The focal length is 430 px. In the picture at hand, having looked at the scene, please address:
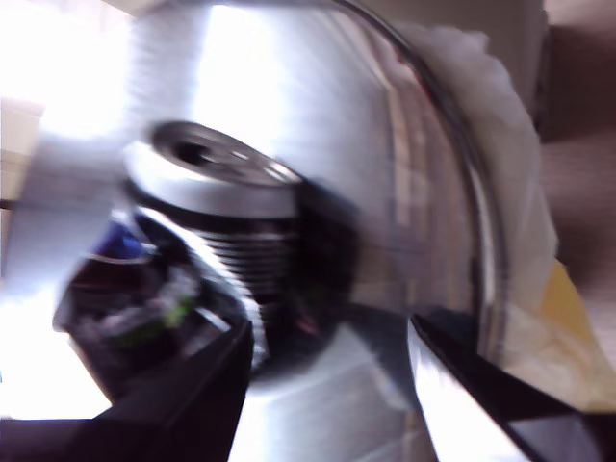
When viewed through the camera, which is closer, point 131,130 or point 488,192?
point 488,192

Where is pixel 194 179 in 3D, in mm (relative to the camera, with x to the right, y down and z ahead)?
(-37, -18, 129)

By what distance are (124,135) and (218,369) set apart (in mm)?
170

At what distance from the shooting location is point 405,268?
0.15 metres

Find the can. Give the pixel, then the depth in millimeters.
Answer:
(217, 217), 130 millimeters

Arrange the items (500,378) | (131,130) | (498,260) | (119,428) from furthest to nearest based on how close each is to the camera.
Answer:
(131,130), (498,260), (500,378), (119,428)

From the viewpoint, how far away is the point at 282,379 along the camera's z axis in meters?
0.17

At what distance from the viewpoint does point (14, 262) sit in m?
0.27

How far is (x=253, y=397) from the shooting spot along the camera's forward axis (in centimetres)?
17.5

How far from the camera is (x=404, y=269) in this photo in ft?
0.49

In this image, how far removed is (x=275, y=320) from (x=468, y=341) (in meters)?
0.06

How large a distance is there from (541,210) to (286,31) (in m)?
0.12

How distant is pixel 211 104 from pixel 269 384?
0.12 m

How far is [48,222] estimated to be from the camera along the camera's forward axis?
0.25 m

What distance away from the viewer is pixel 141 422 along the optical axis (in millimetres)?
74

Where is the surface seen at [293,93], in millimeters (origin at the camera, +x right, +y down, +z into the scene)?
(-10, -59, 176)

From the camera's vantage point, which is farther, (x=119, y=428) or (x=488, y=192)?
(x=488, y=192)

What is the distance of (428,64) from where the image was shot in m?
0.17
